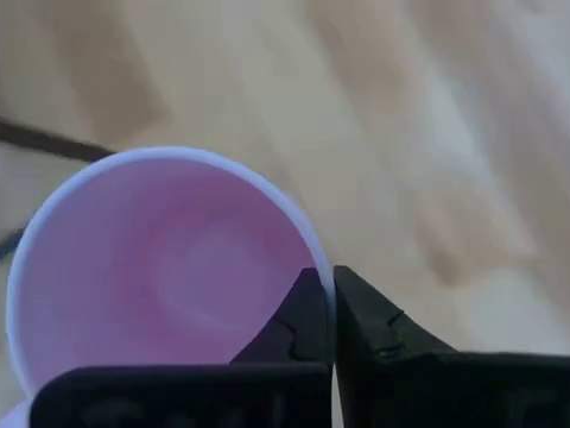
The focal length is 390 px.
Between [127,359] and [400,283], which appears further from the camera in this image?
[400,283]

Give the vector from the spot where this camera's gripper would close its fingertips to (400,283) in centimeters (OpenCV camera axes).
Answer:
(4.7, 1.5, 7.8)

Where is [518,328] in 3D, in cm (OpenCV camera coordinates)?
(10.8, 5.3, 17.7)

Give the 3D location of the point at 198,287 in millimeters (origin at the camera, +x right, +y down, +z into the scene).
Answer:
(-32, 27, 142)

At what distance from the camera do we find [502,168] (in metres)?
0.180

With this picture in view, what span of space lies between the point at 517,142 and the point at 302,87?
0.347 feet

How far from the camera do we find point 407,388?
0.050 meters

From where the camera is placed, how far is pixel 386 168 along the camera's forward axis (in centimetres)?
18.9

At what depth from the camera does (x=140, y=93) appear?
8.45 inches

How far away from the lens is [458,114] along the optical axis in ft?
0.603

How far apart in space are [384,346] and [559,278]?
0.509 feet

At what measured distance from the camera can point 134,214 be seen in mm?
123

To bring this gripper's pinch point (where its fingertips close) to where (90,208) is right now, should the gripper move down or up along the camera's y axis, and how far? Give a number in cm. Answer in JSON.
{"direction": "up", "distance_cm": 2.0}

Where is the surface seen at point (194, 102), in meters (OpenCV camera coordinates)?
(-0.049, -0.060, 0.209)

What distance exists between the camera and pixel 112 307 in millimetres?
126

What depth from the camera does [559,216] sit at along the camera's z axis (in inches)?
6.89

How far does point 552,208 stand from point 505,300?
0.154 feet

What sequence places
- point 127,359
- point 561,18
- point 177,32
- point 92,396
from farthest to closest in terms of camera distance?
point 177,32 > point 561,18 > point 127,359 > point 92,396

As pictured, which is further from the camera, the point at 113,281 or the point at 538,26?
the point at 538,26

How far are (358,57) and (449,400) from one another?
0.183 metres

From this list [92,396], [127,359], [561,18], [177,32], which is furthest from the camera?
[177,32]

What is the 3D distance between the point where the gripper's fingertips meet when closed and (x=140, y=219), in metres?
0.062

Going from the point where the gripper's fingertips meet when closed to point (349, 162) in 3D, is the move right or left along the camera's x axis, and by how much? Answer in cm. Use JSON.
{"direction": "right", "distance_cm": 2.3}

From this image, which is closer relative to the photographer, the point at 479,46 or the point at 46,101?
the point at 479,46

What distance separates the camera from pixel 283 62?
20.0 centimetres

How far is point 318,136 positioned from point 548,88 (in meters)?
0.107

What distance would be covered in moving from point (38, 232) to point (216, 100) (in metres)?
0.127
